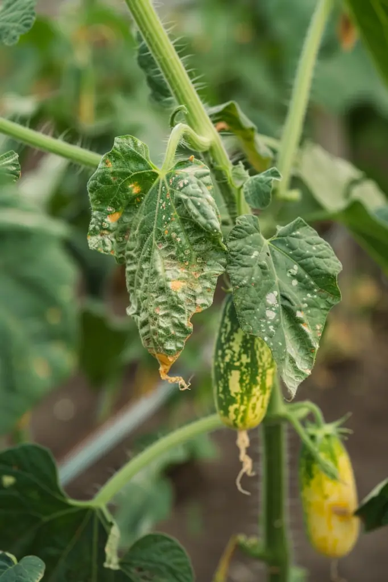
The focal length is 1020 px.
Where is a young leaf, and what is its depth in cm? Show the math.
Position in the image: (158, 242)
Endpoints: (133, 137), (184, 385)
Apparent size = sqrt((184 - 133)^2 + (385 - 137)^2) = 253 px
Actual size: about 13.8 cm
Distance from the camera = focal length * actual size / apparent size = 1020 * 13.8 / 253 = 55.6 cm
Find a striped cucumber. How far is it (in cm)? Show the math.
Position in the image: (240, 381)
Endpoints: (230, 295), (247, 494)
Apparent size = sqrt((247 - 230)^2 + (494 - 295)^2) = 200 px
Actual size: about 12.6 cm
Distance from the camera = focal length * actual size / apparent size = 1020 * 12.6 / 200 = 64.3 cm
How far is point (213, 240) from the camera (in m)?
0.558
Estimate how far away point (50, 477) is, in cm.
72.1
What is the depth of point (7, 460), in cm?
71.9
